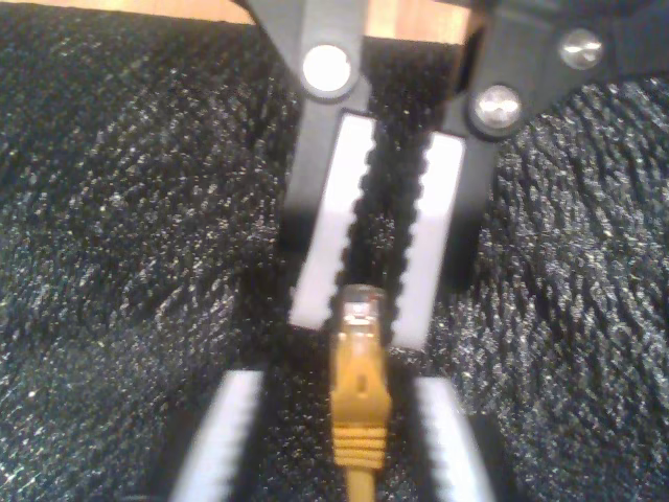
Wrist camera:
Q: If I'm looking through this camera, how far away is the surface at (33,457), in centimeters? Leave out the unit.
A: 34.0
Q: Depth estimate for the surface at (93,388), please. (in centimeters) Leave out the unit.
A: 34.8
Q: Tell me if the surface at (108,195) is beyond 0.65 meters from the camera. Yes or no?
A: No
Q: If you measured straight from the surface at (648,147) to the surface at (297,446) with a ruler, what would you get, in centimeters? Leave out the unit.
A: 27.0
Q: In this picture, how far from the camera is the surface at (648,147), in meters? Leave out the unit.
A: 0.387
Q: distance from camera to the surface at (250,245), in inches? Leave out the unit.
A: 14.5
